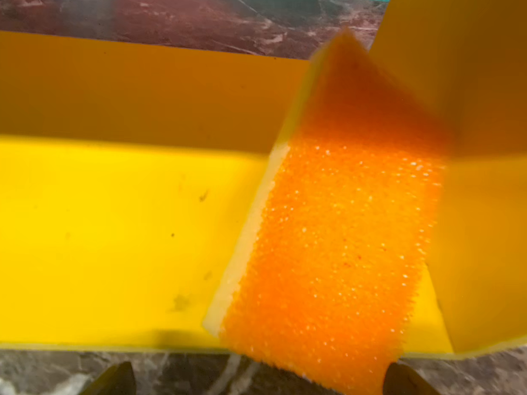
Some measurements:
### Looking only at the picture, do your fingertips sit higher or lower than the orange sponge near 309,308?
Lower

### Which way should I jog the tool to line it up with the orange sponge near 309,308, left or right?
Right

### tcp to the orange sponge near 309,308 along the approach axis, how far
18 mm

